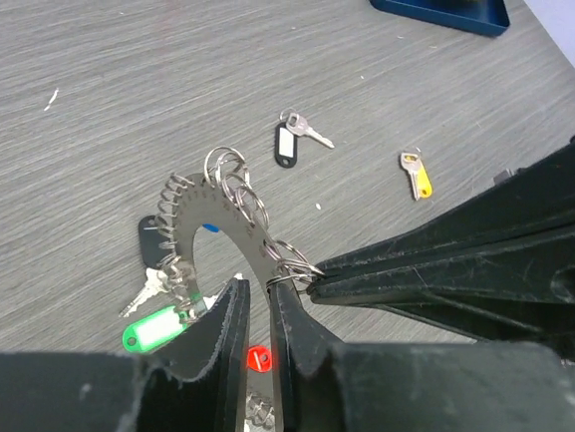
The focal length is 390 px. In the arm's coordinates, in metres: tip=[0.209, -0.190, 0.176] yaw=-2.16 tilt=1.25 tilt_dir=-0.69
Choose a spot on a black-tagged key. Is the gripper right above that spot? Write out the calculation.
Black-tagged key: pixel (284, 139)
Going straight down, the gripper lands at: (197, 337)
Offset right in the image ≈ 0.069 m
Offset up in the image ≈ 0.182 m
Image right, in the arm's axes = (cos(yaw), sin(yaw)) = (cos(-2.16), sin(-2.16)) = (-0.556, -0.831)
Image up, in the arm's axes = (-sin(yaw), cos(yaw)) = (0.831, -0.556)
Move = offset right · image right + offset up · image up = 0.069 · (-0.556, -0.831) + 0.182 · (0.831, -0.556) = (0.113, -0.159) m
Goal = tip + move = (0.209, -0.190) + (0.113, -0.159) = (0.322, -0.349) m
Distance to move = √(0.113² + (-0.159)²) = 0.195 m
Lined up (within 0.02 m)? 0.195 ≥ 0.02, so no
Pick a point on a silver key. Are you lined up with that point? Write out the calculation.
Silver key: pixel (298, 125)
Going straight down, the gripper lands at: (197, 337)
Offset right in the image ≈ 0.085 m
Offset up in the image ≈ 0.201 m
Image right, in the arm's axes = (cos(yaw), sin(yaw)) = (cos(-2.16), sin(-2.16)) = (-0.556, -0.831)
Image up, in the arm's axes = (-sin(yaw), cos(yaw)) = (0.831, -0.556)
Move = offset right · image right + offset up · image up = 0.085 · (-0.556, -0.831) + 0.201 · (0.831, -0.556) = (0.120, -0.182) m
Goal = tip + move = (0.209, -0.190) + (0.120, -0.182) = (0.329, -0.372) m
Distance to move = √(0.120² + (-0.182)²) = 0.218 m
Lined up (within 0.02 m)? 0.218 ≥ 0.02, so no
